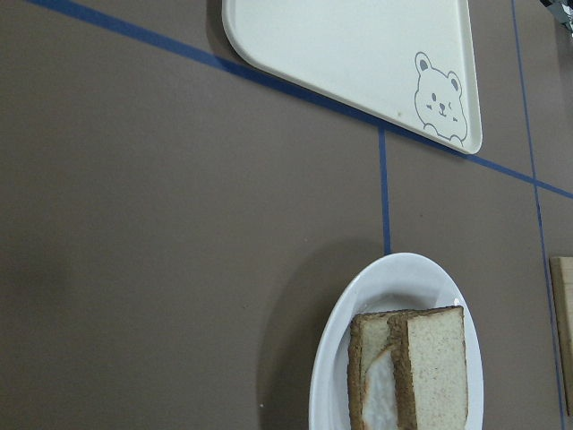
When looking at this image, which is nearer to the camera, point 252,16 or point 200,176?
point 200,176

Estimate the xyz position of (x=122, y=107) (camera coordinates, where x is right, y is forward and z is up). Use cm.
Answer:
(-10.0, 25.2, 6.6)

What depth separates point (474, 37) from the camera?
0.596m

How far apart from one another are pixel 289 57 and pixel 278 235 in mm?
149

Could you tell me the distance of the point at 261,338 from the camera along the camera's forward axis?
293 millimetres

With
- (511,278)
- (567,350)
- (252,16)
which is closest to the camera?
(252,16)

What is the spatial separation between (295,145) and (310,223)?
0.065m

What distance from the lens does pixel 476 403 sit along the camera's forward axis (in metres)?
0.387

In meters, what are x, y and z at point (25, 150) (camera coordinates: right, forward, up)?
(-0.136, 0.216, 0.035)

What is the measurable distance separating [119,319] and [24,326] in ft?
0.151

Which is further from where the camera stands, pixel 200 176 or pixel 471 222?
pixel 471 222

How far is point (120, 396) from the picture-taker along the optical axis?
228 mm

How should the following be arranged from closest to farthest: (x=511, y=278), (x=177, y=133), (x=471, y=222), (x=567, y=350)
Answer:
1. (x=177, y=133)
2. (x=471, y=222)
3. (x=511, y=278)
4. (x=567, y=350)

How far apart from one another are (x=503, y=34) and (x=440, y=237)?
1.376ft

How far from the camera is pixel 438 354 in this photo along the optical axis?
1.093 ft

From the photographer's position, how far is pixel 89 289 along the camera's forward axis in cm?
22.6

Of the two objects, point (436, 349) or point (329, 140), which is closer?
point (436, 349)

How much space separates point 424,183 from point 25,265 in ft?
1.250

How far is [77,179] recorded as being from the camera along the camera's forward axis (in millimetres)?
230

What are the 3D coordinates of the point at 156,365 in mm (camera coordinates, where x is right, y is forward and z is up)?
(-76, 243, -86)

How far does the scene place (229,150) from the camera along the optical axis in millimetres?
298

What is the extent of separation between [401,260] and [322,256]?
67 mm

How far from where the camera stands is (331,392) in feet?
1.035
